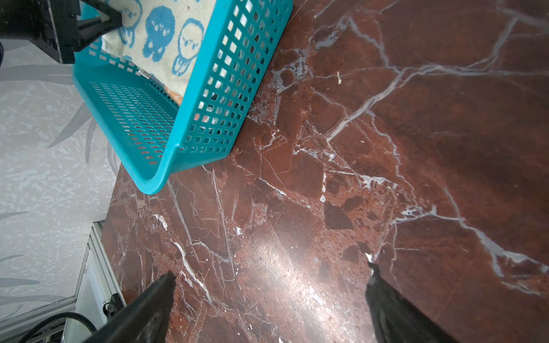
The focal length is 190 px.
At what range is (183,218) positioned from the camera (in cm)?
32.2

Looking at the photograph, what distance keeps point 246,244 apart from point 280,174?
0.096 metres

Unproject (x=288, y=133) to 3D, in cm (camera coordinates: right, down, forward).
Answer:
(2.3, -4.2, 21.8)

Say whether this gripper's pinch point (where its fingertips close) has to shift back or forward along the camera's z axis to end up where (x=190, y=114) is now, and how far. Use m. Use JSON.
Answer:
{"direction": "forward", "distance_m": 0.054}

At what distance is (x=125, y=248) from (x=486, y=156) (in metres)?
0.590

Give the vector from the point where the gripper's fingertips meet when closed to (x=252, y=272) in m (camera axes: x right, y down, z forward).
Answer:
(-0.017, 0.066, 0.146)

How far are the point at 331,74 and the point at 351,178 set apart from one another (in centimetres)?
9.9

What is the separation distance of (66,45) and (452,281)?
1.346ft

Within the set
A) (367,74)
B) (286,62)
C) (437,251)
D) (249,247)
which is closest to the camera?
(437,251)

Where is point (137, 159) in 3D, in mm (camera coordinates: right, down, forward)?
(-139, -14, 206)

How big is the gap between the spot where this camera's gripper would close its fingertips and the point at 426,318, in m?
0.062

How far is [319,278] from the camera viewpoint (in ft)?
0.639

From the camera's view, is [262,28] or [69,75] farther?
[69,75]

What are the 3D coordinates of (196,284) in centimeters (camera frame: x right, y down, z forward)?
(-11.0, 16.3, 30.0)

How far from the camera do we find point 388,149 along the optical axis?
16.5 cm

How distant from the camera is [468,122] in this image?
0.456ft

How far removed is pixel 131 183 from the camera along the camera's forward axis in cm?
43.1

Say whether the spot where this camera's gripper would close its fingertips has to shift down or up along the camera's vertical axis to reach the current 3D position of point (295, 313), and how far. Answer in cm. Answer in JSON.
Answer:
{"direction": "down", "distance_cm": 9.2}

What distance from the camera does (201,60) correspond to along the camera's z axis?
0.464 ft

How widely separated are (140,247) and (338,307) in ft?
1.299

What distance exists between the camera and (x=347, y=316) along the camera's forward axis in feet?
0.589

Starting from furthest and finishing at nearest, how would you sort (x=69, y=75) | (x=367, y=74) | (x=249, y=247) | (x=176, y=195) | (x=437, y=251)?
(x=69, y=75) > (x=176, y=195) > (x=249, y=247) > (x=367, y=74) > (x=437, y=251)

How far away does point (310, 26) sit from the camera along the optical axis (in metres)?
0.207

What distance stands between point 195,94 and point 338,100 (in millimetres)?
132

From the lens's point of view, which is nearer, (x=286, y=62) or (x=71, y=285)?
(x=286, y=62)

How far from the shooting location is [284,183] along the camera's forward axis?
0.720 ft
